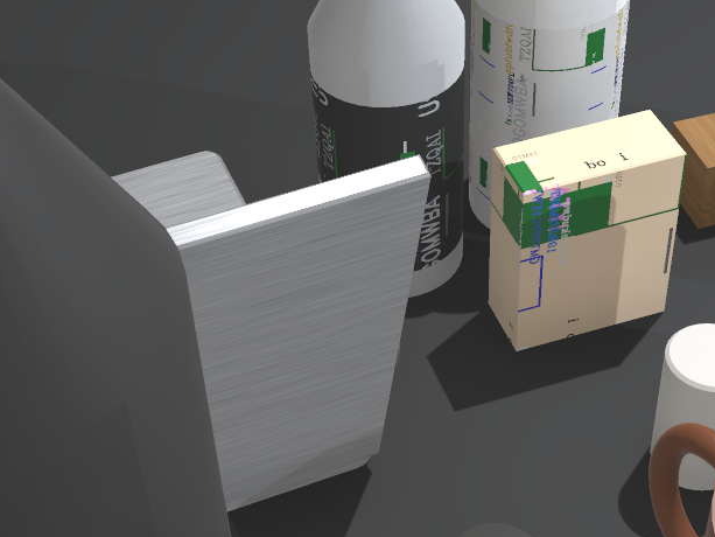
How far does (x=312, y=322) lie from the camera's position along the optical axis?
44.0 centimetres

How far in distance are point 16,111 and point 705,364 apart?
12.48 inches

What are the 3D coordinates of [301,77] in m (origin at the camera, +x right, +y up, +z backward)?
(-0.029, 0.100, -0.750)

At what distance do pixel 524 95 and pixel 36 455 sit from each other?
1.208ft

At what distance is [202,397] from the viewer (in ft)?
1.03

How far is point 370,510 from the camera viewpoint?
541 mm

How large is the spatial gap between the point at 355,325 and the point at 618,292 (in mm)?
179

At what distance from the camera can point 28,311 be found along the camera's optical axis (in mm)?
261

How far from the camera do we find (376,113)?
1.827 ft

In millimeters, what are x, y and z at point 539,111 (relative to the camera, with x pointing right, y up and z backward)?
(76, 65, -597)

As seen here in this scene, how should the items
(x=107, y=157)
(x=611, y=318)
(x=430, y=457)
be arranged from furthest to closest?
1. (x=107, y=157)
2. (x=611, y=318)
3. (x=430, y=457)

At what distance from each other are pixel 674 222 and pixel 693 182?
7.3cm

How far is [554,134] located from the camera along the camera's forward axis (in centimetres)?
56.5

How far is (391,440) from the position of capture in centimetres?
56.6

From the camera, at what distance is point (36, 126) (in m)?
0.27

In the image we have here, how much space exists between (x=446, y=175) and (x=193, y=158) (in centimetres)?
15.0

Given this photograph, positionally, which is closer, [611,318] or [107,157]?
[611,318]

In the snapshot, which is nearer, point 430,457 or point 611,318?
point 430,457

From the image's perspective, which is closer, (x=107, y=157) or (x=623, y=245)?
(x=623, y=245)

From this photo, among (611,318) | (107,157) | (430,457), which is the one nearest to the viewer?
(430,457)

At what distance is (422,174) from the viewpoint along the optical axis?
393 millimetres

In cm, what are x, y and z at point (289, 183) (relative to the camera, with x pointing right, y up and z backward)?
(-3.3, 4.1, -68.6)

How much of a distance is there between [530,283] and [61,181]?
0.33m
